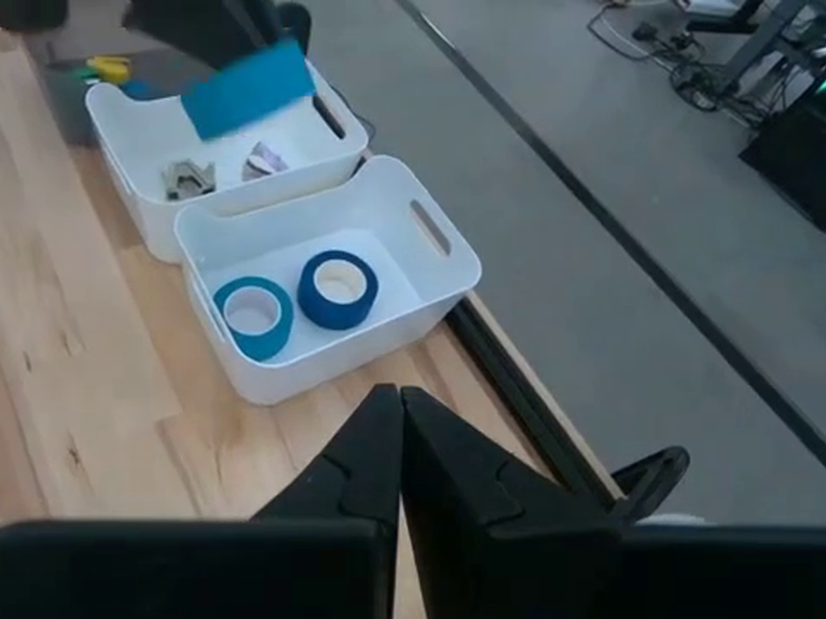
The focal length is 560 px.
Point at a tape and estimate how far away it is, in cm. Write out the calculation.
Position in the image: (336, 294)
Endpoints: (324, 327), (349, 254)
Apparent size = sqrt((349 - 324)^2 + (327 - 254)^2) = 77 px
Actual size ≈ 6.4 cm
Depth = focal length * actual size / apparent size = 560 * 6.4 / 77 = 46.5 cm
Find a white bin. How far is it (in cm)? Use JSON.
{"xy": [374, 217], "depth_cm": 49.1}
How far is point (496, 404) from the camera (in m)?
0.45
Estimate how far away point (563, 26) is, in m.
2.64
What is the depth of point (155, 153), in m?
0.50
